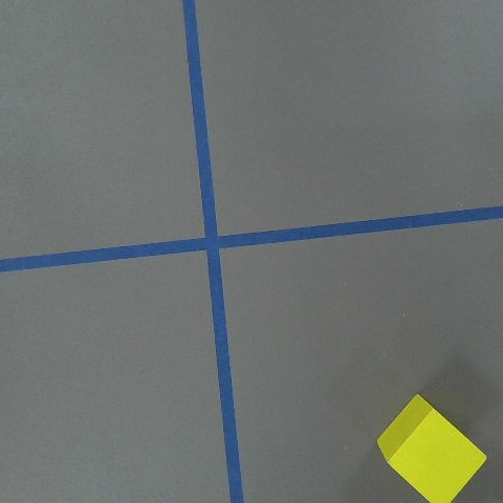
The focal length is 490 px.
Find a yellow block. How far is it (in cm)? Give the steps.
Position in the image: (422, 445)
Opposite edges: (394, 421), (464, 485)
Size in the image = √((464 − 394)² + (485 − 421)²) = 95 px
Actual size ≈ 6.6 cm
Distance = focal length × actual size / size in the image = 490 × 6.6 / 95 = 34.0 cm
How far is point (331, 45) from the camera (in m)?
0.403
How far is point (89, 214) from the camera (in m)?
0.392
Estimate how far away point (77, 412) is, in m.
0.383
